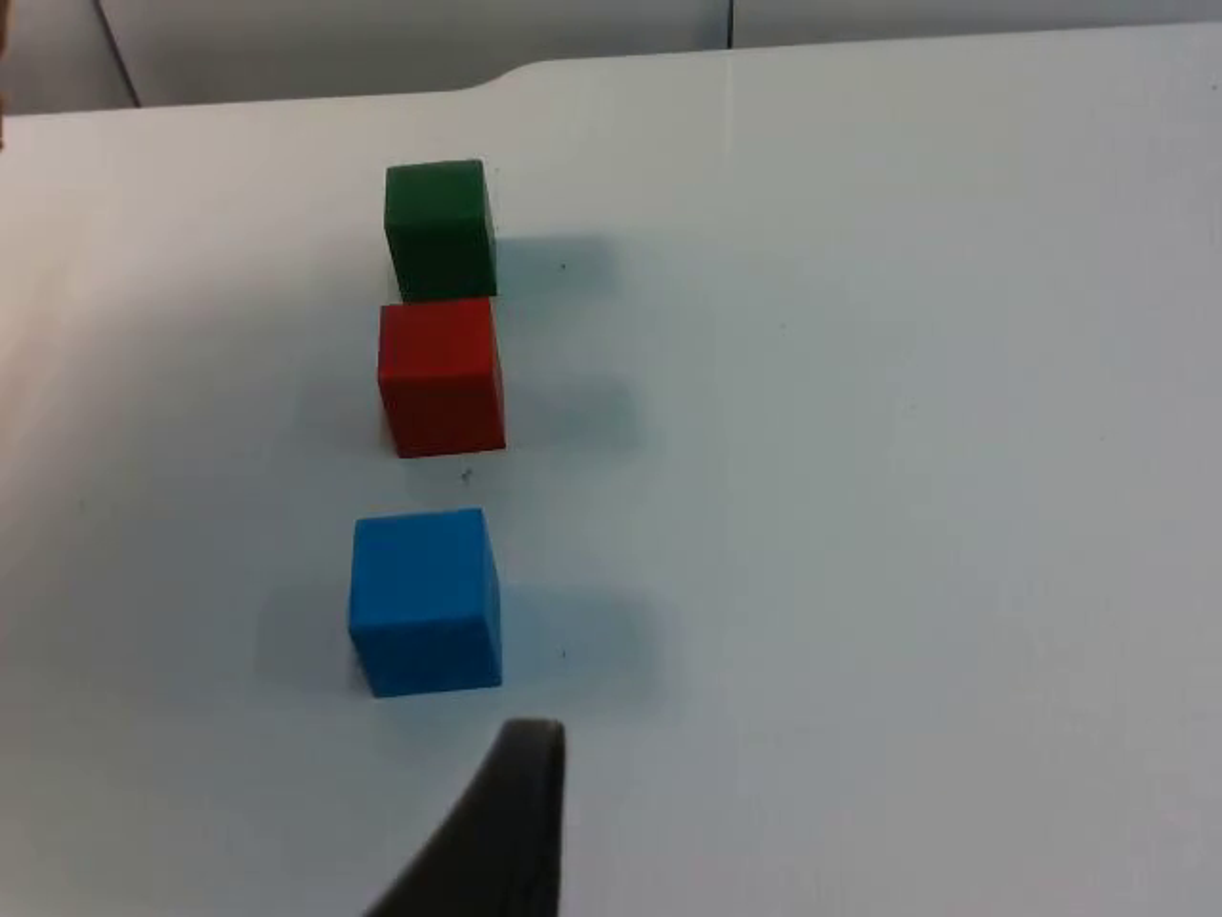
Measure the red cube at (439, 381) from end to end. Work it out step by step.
True size ≈ 6.7 cm
Opposite edges: (433, 303), (445, 454)
Size in pixels = sqrt((445 - 433)^2 + (454 - 303)^2) = 151 px
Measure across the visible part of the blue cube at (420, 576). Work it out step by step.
True size ≈ 6.7 cm
Opposite edges: (415, 514), (431, 691)
Size in pixels = sqrt((431 - 415)^2 + (691 - 514)^2) = 178 px
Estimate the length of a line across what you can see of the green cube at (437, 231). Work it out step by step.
True size ≈ 5.1 cm
Opposite edges: (387, 236), (492, 226)
Size in pixels = sqrt((492 - 387)^2 + (236 - 226)^2) = 105 px
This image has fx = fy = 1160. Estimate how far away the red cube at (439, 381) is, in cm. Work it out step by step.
Depth = focal length * true size / size in pixels = 1160 * 6.7 / 151 = 51.5 cm
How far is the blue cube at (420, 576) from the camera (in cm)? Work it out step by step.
Depth = focal length * true size / size in pixels = 1160 * 6.7 / 178 = 43.7 cm
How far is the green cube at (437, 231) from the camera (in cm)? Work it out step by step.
Depth = focal length * true size / size in pixels = 1160 * 5.1 / 105 = 56.3 cm
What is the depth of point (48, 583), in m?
0.490
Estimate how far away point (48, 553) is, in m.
0.501
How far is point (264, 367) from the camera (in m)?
0.574
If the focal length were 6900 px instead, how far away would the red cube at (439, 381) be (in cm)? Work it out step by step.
Depth = focal length * true size / size in pixels = 6900 * 6.7 / 151 = 306.2 cm
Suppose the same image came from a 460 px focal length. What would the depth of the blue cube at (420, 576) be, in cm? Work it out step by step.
Depth = focal length * true size / size in pixels = 460 * 6.7 / 178 = 17.3 cm
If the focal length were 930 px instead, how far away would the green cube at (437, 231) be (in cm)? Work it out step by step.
Depth = focal length * true size / size in pixels = 930 * 5.1 / 105 = 45.2 cm
